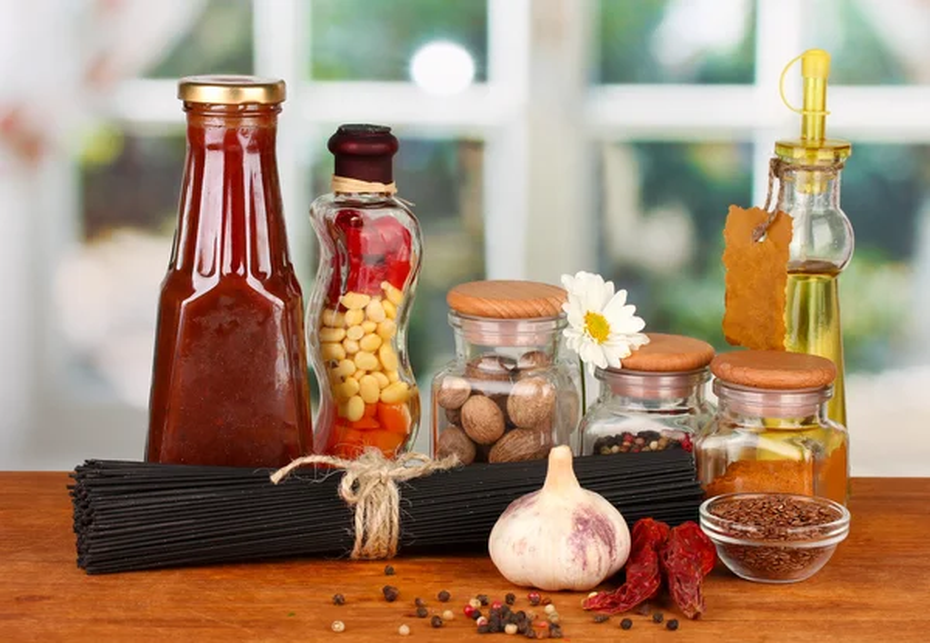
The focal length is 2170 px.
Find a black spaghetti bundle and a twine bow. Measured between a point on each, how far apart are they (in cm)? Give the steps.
Black spaghetti bundle: pixel (316, 510), depth: about 89.8 cm
Twine bow: pixel (374, 493), depth: about 90.2 cm
Offset in the image plane: about 2.5 cm
Depth offset = 90.2 - 89.8 = 0.4 cm
Total distance = sqrt(offset in the image plane^2 + depth offset^2) = sqrt(2.5^2 + 0.4^2) = 2.5 cm
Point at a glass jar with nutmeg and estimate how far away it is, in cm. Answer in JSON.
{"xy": [506, 375], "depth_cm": 95.2}
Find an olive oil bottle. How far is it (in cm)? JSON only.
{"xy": [816, 226], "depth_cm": 95.9}
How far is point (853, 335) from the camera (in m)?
1.16
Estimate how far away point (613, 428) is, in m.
0.95
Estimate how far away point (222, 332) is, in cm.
92.2
